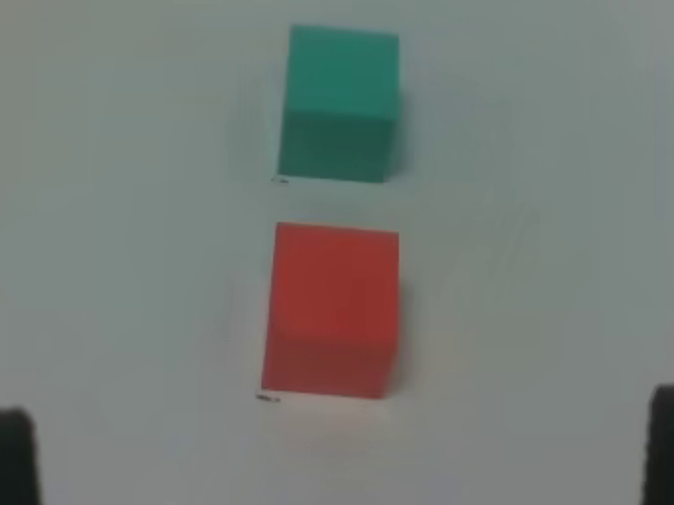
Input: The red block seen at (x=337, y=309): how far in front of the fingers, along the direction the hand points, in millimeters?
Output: 220 mm
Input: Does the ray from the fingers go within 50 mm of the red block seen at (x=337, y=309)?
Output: no
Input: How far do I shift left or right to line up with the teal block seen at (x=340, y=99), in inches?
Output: 0.6 in right
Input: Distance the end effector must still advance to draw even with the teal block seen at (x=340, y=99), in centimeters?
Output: 29.2 cm
